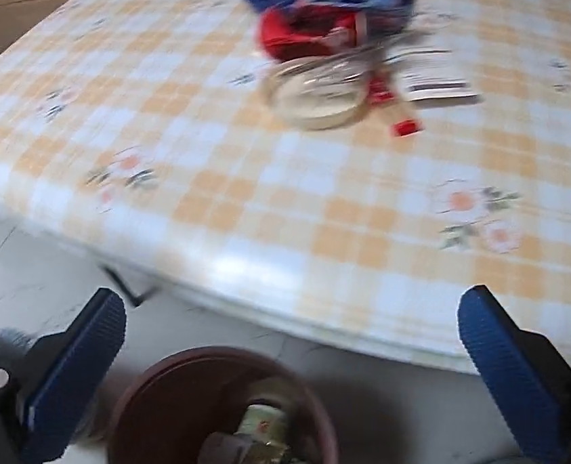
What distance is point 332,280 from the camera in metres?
0.26

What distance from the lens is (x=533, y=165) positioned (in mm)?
288

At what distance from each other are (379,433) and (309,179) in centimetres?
52.0

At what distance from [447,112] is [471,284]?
0.545ft

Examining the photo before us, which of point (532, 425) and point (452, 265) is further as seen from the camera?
point (452, 265)

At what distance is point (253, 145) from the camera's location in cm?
33.4

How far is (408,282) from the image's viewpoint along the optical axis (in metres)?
0.25

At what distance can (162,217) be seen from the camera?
301 millimetres

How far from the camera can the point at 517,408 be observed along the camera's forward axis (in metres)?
0.07

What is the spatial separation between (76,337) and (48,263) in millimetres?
977

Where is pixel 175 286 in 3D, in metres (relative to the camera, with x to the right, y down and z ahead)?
(-0.079, 0.040, 0.293)

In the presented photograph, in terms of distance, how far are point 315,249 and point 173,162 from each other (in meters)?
0.15

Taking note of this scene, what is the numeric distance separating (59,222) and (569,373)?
1.192 ft

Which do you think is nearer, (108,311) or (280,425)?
(108,311)

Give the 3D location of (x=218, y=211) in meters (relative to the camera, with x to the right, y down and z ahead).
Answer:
(-0.048, -0.014, 0.299)

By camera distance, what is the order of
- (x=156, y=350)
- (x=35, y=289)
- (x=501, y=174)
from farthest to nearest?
(x=35, y=289) → (x=156, y=350) → (x=501, y=174)

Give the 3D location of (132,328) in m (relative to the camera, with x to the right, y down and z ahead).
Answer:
(-0.307, 0.200, 0.791)

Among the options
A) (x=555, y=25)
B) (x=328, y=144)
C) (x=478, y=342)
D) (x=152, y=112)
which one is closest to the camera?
(x=478, y=342)

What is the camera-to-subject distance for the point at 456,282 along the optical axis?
0.802 ft

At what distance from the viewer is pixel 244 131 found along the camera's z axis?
345mm

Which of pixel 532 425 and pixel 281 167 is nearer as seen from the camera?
pixel 532 425

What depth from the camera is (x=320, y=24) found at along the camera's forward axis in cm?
34.2

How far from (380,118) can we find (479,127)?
0.283ft
